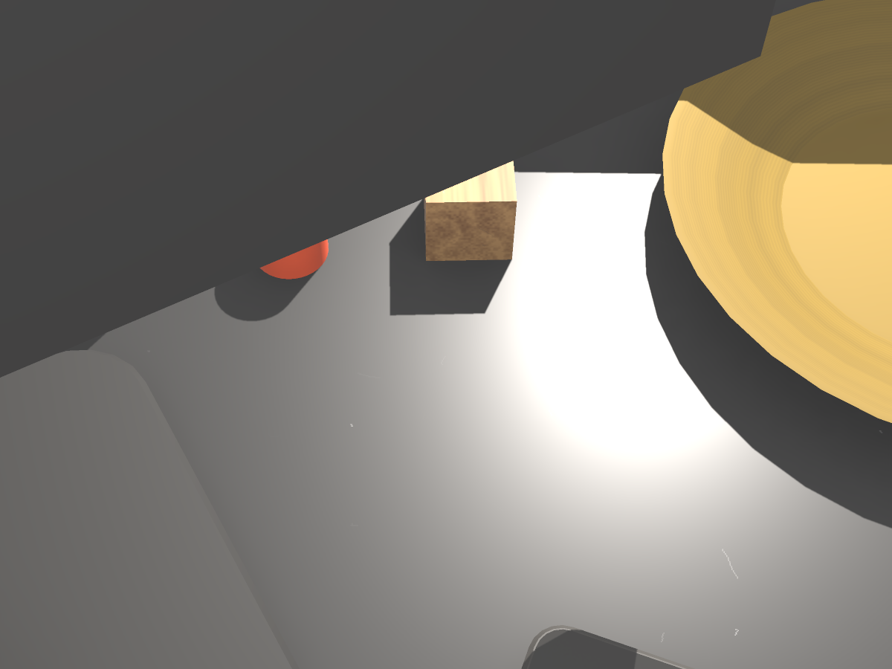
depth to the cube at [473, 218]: 43.4 cm.
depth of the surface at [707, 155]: 46.0 cm.
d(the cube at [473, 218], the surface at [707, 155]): 9.3 cm.
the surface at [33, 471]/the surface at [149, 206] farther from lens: The surface at [33, 471].
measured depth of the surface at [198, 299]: 44.0 cm.
